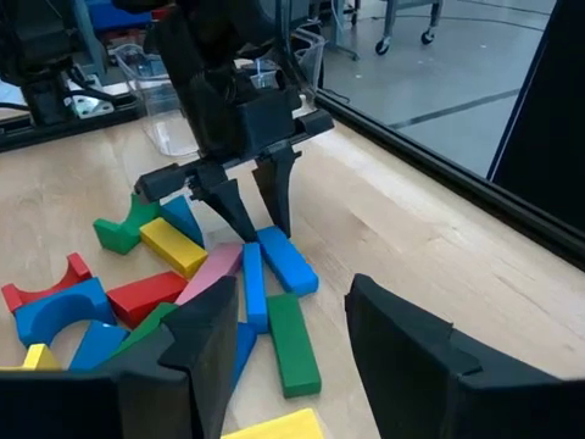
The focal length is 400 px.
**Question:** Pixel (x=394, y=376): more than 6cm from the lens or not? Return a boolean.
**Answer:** True

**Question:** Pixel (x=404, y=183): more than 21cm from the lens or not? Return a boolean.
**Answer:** True

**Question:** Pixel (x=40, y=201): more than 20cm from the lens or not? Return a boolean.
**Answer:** True

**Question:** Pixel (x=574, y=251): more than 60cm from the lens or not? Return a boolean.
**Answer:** False

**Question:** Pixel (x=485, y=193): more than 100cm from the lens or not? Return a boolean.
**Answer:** False

